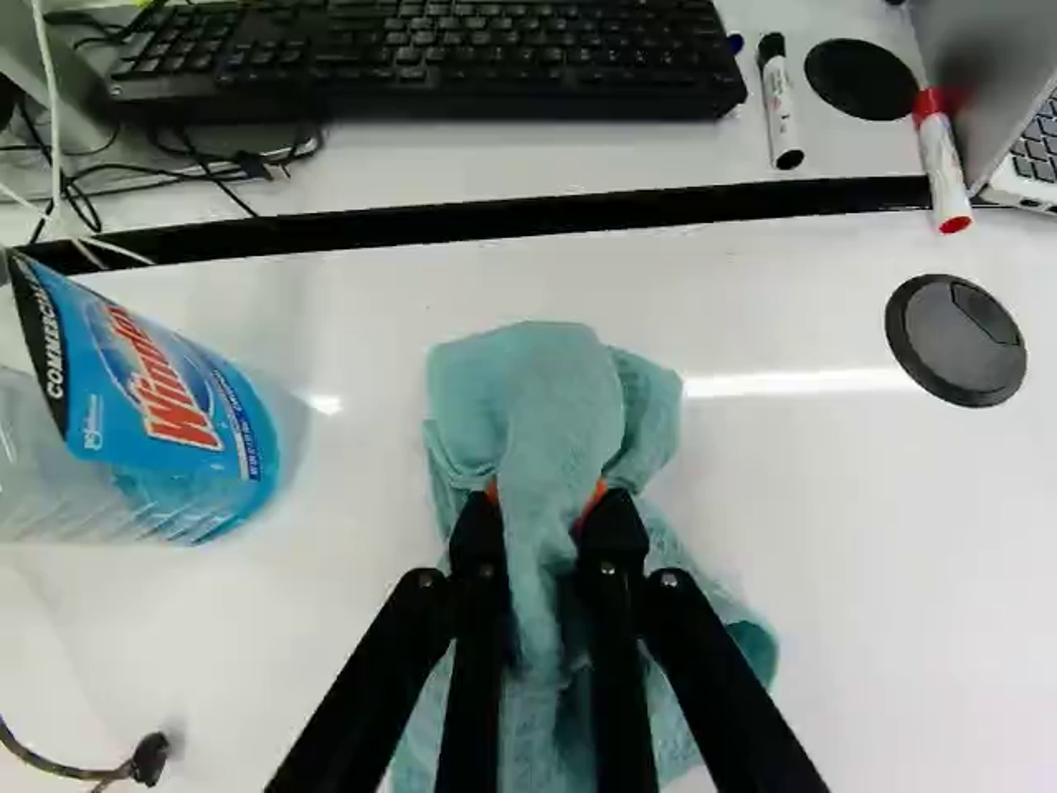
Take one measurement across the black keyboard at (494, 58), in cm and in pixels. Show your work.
Real span ~ 41.9 cm
Opposite edges: (119, 62), (732, 57)
Span in pixels = sqrt((732 - 119)**2 + (62 - 57)**2) = 613 px
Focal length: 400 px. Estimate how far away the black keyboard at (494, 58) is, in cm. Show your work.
Depth = focal length * real span / span in pixels = 400 * 41.9 / 613 = 27.3 cm
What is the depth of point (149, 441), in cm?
14.4
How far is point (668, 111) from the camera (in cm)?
26.8
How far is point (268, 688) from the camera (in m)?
0.189
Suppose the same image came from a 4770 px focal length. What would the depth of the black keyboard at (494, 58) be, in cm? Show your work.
Depth = focal length * real span / span in pixels = 4770 * 41.9 / 613 = 326.0 cm
